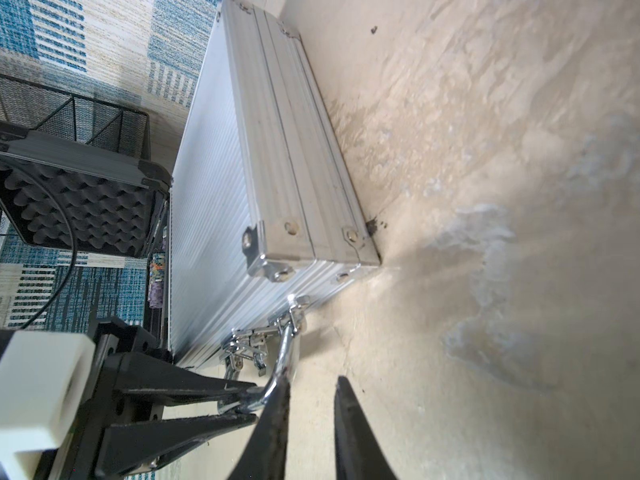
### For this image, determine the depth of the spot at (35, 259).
65.9cm

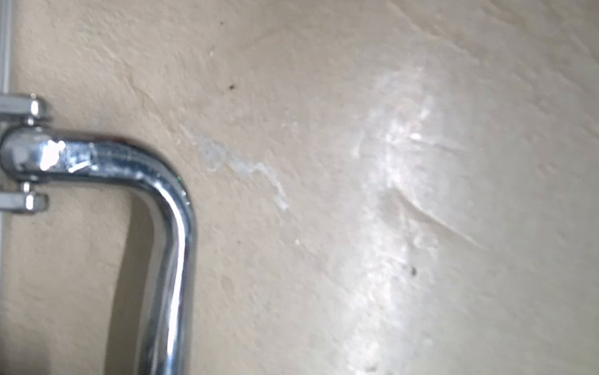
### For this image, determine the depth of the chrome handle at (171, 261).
7.6cm

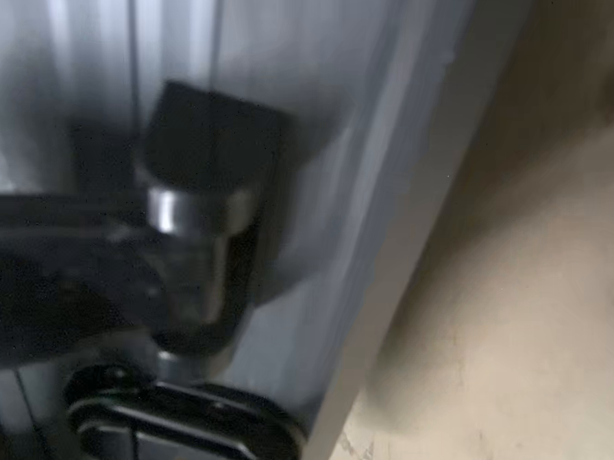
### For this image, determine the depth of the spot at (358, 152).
6.6cm

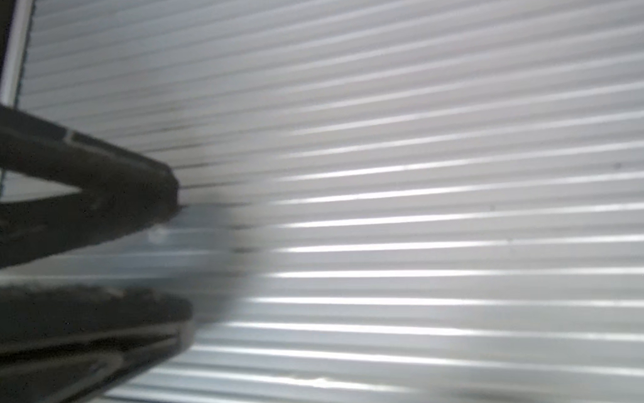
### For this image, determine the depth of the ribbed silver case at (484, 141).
8.8cm

